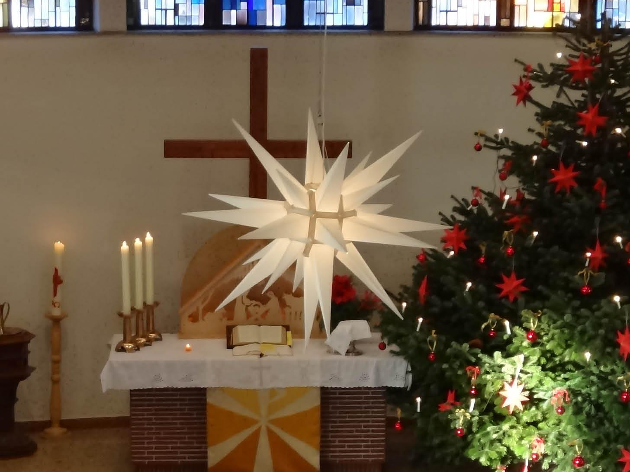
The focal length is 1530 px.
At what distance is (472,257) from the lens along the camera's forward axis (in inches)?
437

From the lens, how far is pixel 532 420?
10589mm

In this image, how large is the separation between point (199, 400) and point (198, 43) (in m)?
3.17

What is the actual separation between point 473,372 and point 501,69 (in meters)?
3.44

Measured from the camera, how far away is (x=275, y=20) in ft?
43.6

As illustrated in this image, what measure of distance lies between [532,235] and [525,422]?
4.24ft

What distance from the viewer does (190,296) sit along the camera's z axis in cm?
1232

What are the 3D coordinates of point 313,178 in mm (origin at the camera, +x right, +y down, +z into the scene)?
(-6, -309, 8182)

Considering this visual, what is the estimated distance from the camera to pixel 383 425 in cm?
1177

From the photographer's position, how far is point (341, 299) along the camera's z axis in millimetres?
12249

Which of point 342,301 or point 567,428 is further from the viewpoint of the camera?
point 342,301

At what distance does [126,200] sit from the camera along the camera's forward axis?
13003mm

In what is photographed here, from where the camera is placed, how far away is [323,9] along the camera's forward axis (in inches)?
524

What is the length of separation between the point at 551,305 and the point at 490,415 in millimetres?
918

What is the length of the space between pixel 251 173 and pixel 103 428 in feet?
8.85

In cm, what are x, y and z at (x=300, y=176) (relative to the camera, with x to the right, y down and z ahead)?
(-12, -52, 1336)

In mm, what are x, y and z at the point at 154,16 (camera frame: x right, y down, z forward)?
(-1388, -1900, 13163)

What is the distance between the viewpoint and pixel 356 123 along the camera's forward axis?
13131 millimetres

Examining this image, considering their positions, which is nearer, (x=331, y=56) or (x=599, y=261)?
(x=599, y=261)

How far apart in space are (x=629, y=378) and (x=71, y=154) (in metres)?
5.20
